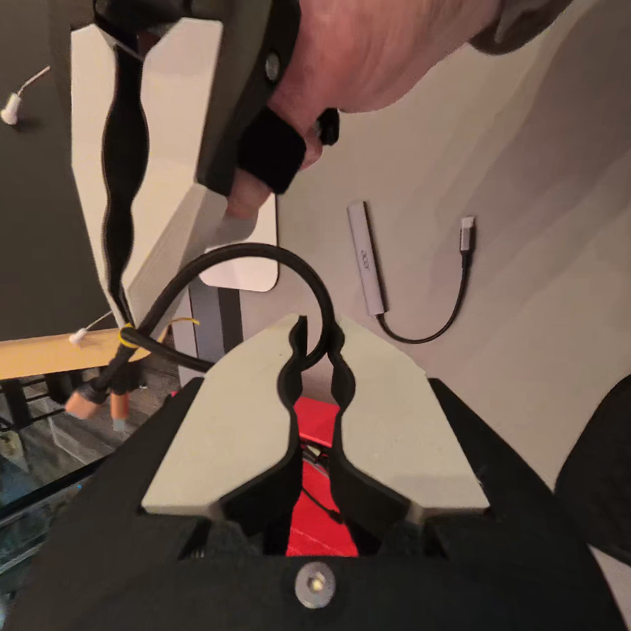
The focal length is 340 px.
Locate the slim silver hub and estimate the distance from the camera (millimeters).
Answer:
(366, 259), 379 millimeters

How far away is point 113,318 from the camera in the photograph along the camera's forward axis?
1.127 feet

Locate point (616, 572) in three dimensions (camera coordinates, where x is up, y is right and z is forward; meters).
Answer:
(-0.243, 0.283, 0.296)

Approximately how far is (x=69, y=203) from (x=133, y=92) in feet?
0.874

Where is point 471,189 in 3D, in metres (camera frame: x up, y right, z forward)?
(0.112, 0.141, 0.320)

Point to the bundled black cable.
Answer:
[263, 252]

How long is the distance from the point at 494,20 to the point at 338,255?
25.0 centimetres

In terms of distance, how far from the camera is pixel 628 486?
0.270m

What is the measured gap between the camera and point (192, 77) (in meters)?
0.103

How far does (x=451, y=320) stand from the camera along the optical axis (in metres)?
0.341

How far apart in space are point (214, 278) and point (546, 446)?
472mm

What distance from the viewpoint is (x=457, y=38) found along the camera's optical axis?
16.6 centimetres

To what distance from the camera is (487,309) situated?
327 millimetres

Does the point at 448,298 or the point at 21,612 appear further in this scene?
the point at 448,298

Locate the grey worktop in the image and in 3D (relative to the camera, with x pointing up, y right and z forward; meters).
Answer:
(570,188), at (0.099, 0.202, 0.280)

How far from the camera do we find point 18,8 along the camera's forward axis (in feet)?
1.000

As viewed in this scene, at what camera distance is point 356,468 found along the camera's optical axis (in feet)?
0.219

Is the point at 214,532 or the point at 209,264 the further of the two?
the point at 209,264

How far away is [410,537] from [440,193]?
336 millimetres
